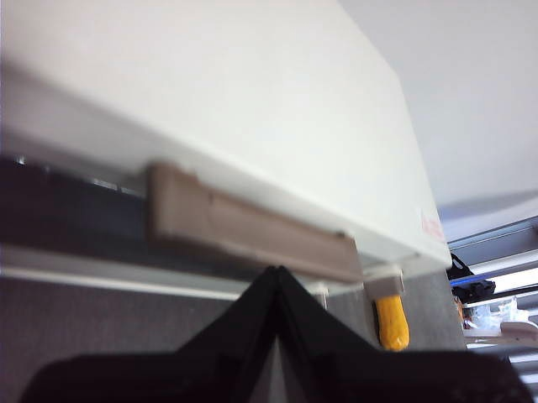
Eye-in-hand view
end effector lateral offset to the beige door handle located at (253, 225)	Left: 1.0 cm.
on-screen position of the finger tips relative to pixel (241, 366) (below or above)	Above.
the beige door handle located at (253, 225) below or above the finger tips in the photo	Above.
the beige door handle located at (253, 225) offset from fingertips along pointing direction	4.3 cm.
